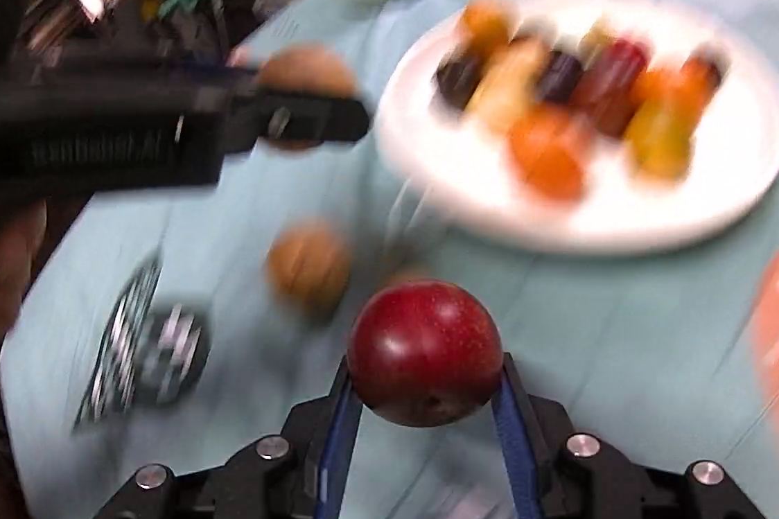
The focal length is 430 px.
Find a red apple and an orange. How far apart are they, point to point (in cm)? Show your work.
Red apple: at (425, 355), depth ~ 10.0 cm
Orange: at (548, 142), depth ~ 18.4 cm
Difference across the image ~ 9.4 cm
Depth difference = 18.4 - 10.0 = 8.4 cm
Total distance = sqrt(difference across the image**2 + depth difference**2) = sqrt(9.4**2 + 8.4**2) = 12.6 cm
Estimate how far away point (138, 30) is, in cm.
142.0
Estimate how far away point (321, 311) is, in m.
0.219
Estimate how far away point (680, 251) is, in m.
0.182
